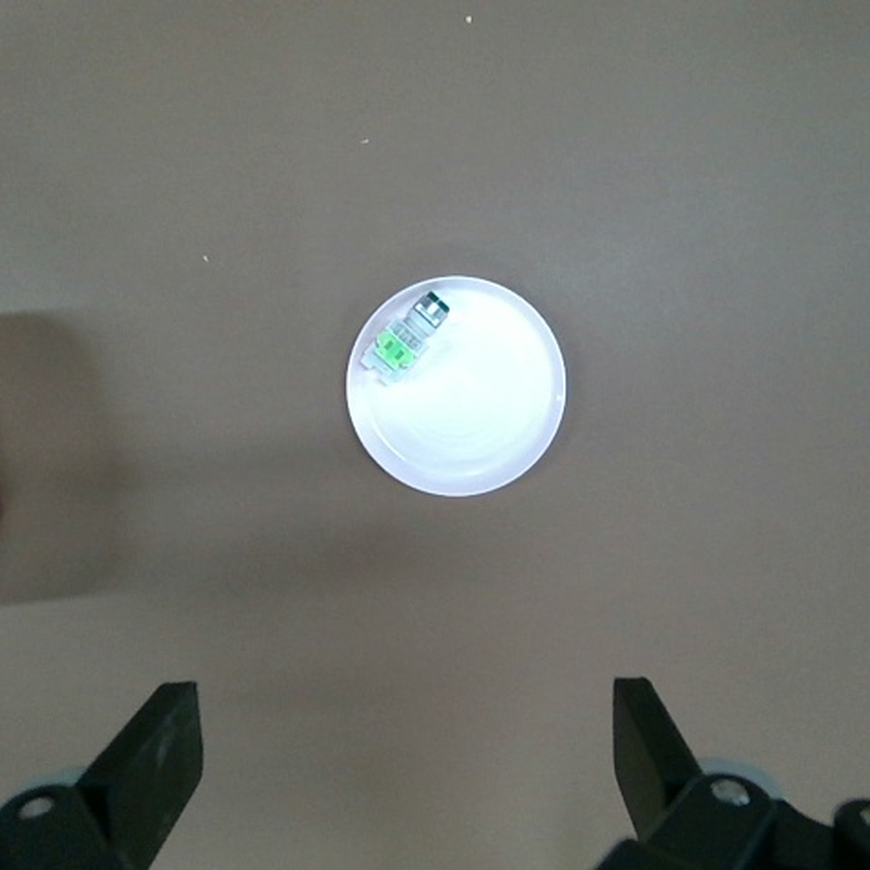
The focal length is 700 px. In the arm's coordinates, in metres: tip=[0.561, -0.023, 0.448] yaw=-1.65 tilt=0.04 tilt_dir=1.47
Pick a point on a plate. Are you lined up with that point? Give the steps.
Plate: pixel (468, 425)
Spot straight below the gripper: (456, 447)
Error right in the image ≈ 0.010 m
Error up in the image ≈ 0.020 m
Image right, in the arm's axes = (cos(yaw), sin(yaw)) = (cos(-1.65), sin(-1.65)) = (-0.079, -0.997)
Image up, in the arm's axes = (-sin(yaw), cos(yaw)) = (0.997, -0.079)
Move = error right * image right + error up * image up = 0.010 * (-0.079, -0.997) + 0.020 * (0.997, -0.079) = (0.019, -0.012) m
Target = tip + move = (0.561, -0.023) + (0.019, -0.012) = (0.580, -0.035) m
Distance to move = sqrt(0.019^2 + (-0.012)^2) = 0.022 m
Lined up (within 0.02 m)? 0.022 >= 0.02, so no
